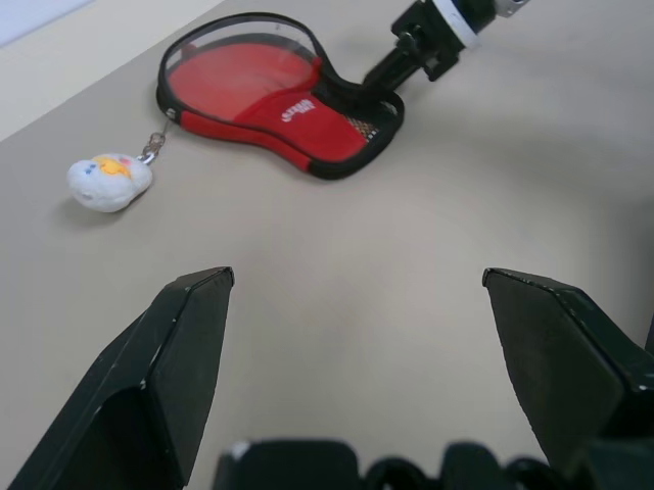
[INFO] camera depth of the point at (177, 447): 6.6 cm.
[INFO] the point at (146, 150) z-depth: 37.4 cm.
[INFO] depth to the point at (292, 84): 40.0 cm.
